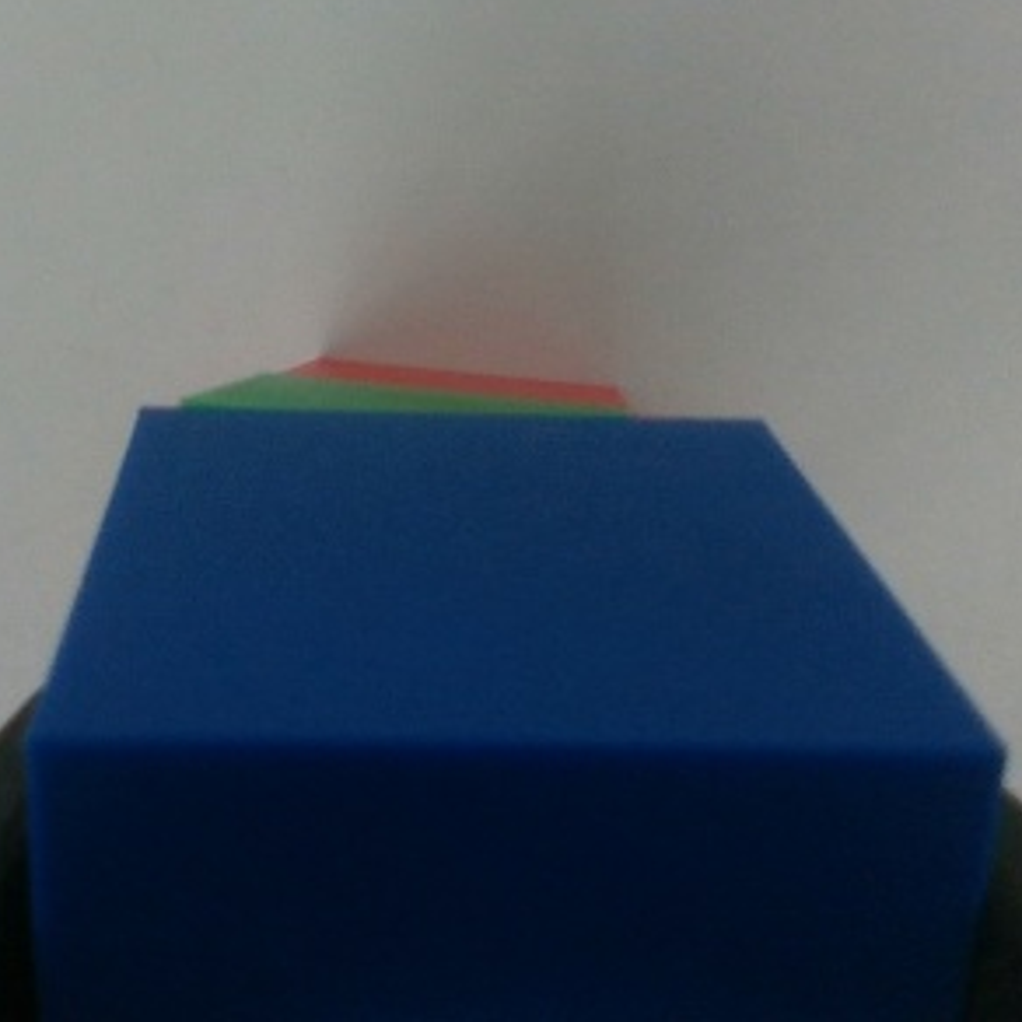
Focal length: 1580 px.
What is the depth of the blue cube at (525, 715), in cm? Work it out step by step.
Actual size ≈ 5.9 cm
Endpoints: (36, 715), (978, 715)
Size in the image = 978 − 36 = 942 px
Distance = focal length × actual size / size in the image = 1580 × 5.9 / 942 = 9.9 cm
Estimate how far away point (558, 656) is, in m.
0.103
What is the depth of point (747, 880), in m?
0.096
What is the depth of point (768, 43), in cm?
25.3
